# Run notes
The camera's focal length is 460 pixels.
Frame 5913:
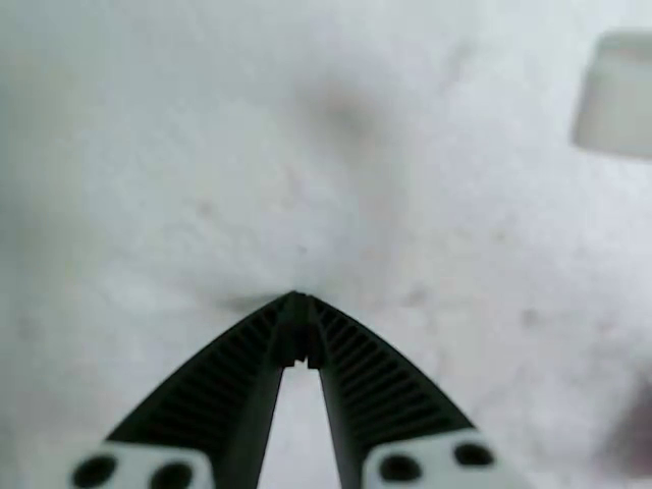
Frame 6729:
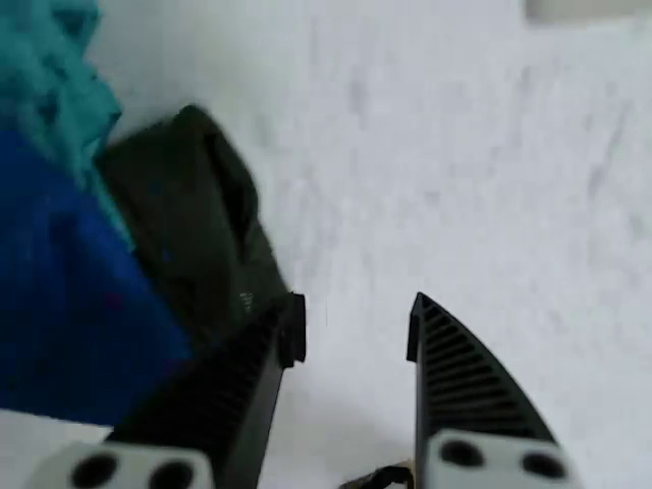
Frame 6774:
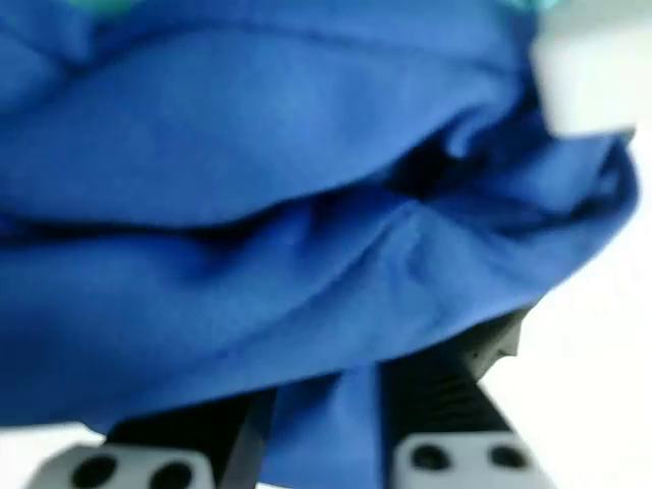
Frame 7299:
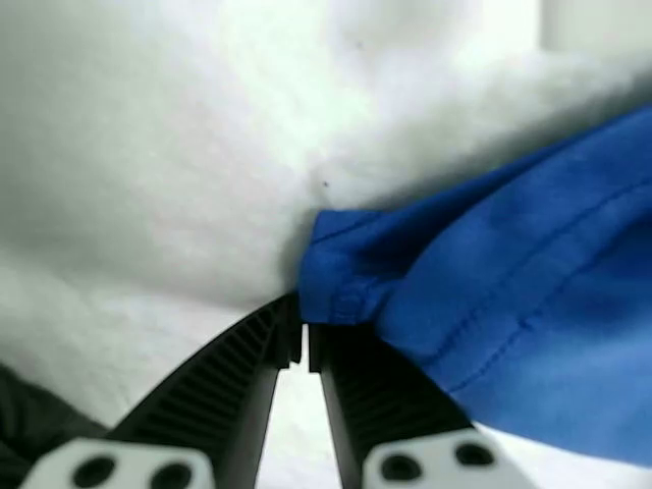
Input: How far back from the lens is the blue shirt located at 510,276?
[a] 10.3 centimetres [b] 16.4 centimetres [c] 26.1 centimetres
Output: [a] 10.3 centimetres
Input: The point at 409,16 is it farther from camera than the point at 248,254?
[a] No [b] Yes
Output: [a] No
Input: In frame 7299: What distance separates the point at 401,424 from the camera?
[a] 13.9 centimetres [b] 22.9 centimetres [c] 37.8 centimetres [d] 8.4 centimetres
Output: [d] 8.4 centimetres
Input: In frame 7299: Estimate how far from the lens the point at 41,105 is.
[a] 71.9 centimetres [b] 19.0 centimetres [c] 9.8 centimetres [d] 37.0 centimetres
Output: [c] 9.8 centimetres
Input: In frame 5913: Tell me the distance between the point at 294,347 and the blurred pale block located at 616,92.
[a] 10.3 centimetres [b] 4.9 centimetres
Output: [a] 10.3 centimetres
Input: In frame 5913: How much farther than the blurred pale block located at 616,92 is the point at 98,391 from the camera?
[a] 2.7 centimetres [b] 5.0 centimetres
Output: [b] 5.0 centimetres
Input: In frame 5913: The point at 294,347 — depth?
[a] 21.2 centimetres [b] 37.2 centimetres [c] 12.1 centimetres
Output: [c] 12.1 centimetres
